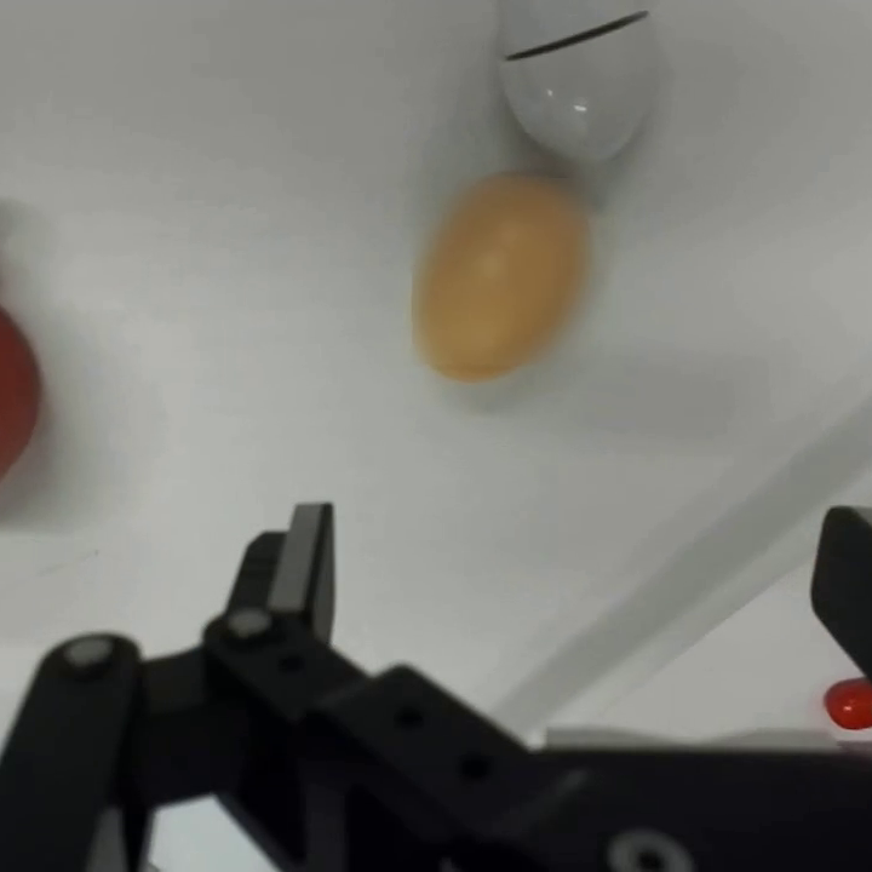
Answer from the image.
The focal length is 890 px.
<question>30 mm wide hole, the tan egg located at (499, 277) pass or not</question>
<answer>No</answer>
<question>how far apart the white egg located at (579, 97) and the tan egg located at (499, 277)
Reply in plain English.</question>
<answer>The segment joining the white egg located at (579, 97) and the tan egg located at (499, 277) has a length of 50 mm.</answer>
